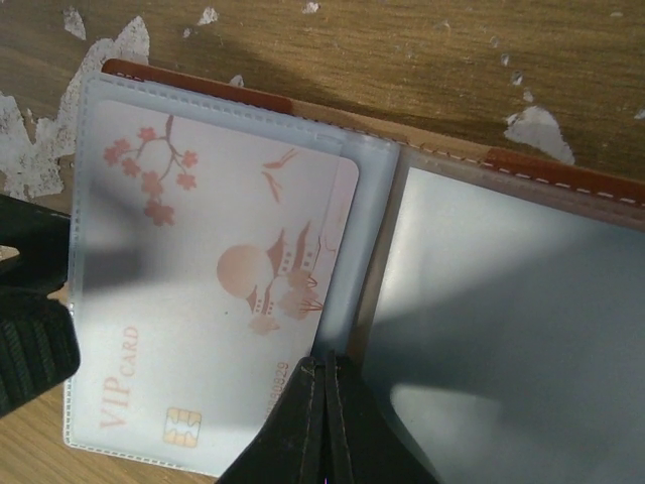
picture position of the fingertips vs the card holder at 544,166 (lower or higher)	lower
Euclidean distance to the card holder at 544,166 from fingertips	6.6 centimetres
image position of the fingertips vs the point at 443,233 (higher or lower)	lower
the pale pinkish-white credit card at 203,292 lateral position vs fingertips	left: 2.8 centimetres
